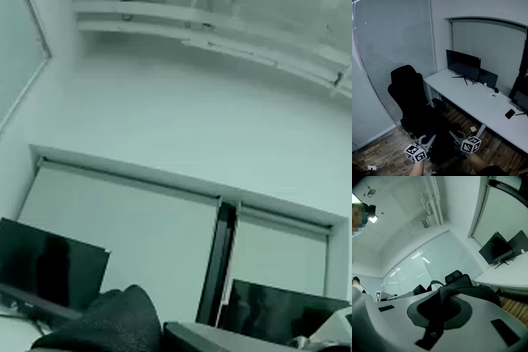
Using depth, how far is the point at (279,219) from the point at (262,92) (m)? Number only.
=> 1.07
The point at (290,299) from the point at (290,22), distance (m)? Number only.
=> 2.35
Which is more close to camera, the point at (279,219) or the point at (290,22)?
=> point at (279,219)
If I'm looking through this camera, how far away is the point at (264,246) (m)? Number only.
=> 1.56
Does the point at (262,92) sit beyond the 3m mark from the camera? Reply YES or NO.
=> NO
Find the distance between the point at (293,202) and the camera. [m] Number only.
=> 1.50
Judge whether the point at (190,16) lies more than 1m away from the camera. Reply YES or NO.
=> YES
